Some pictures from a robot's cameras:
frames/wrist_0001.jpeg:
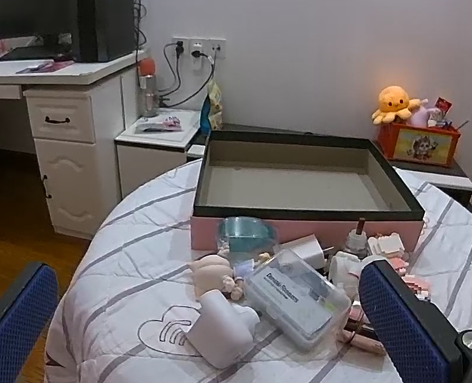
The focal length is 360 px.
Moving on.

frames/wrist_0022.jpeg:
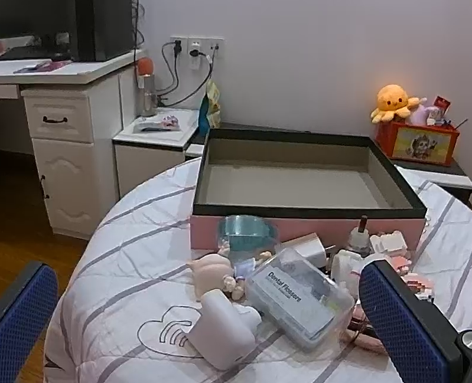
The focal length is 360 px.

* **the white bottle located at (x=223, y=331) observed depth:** 0.265 m
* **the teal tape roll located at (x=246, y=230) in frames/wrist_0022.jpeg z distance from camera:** 0.369 m
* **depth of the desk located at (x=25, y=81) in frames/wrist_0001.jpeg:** 1.141 m
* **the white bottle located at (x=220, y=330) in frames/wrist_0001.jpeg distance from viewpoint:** 0.272 m
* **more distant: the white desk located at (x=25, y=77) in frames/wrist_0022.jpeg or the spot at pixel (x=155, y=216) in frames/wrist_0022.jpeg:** the white desk located at (x=25, y=77) in frames/wrist_0022.jpeg
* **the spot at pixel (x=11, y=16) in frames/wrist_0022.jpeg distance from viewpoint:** 1.380 m
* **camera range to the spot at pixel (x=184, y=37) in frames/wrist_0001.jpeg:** 1.509 m
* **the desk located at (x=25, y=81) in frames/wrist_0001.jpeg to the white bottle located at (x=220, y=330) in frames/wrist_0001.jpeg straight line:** 1.267 m
